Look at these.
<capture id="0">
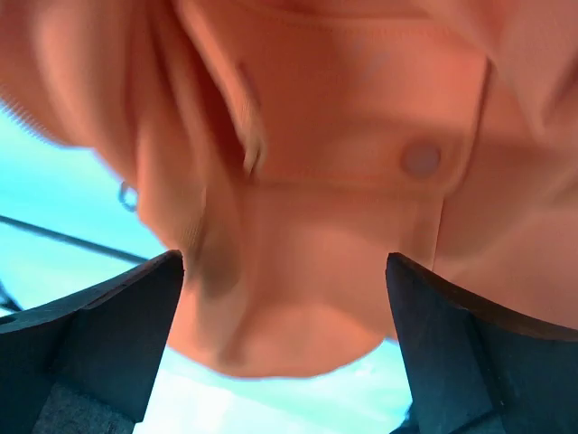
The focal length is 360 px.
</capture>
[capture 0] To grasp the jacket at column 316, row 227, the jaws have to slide right.
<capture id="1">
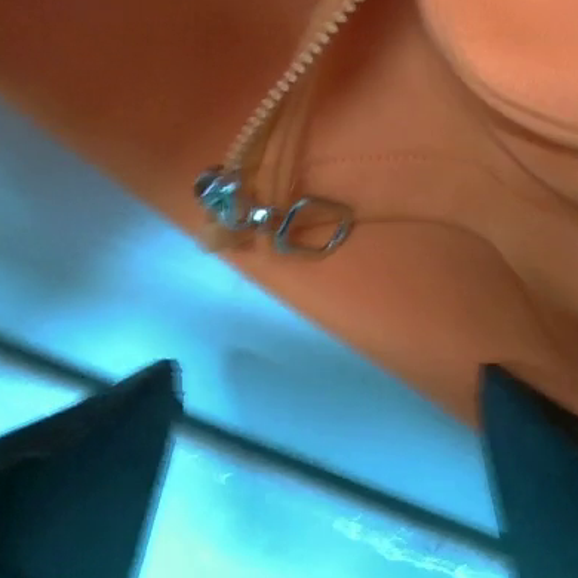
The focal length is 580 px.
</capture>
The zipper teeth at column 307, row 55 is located 0.082 m from the end effector's fingertips.
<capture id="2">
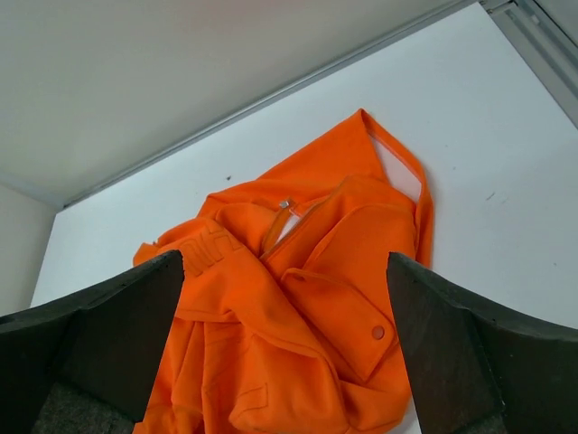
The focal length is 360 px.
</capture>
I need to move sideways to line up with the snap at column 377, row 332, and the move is 0.096 m to the right.
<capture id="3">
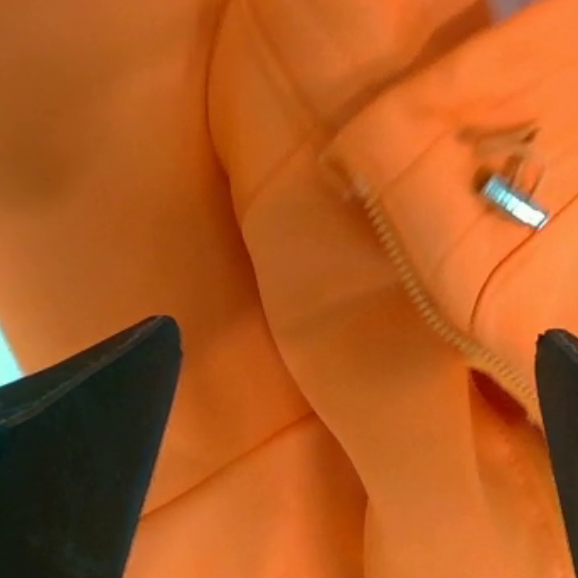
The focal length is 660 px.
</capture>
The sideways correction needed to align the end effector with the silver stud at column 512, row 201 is 0.043 m to the right.
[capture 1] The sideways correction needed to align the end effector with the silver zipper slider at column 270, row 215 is 0.017 m to the left.
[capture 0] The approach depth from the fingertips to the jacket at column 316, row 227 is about 0.040 m.
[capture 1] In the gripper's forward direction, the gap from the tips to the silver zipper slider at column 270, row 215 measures 0.045 m.
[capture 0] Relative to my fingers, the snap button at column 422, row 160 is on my right.
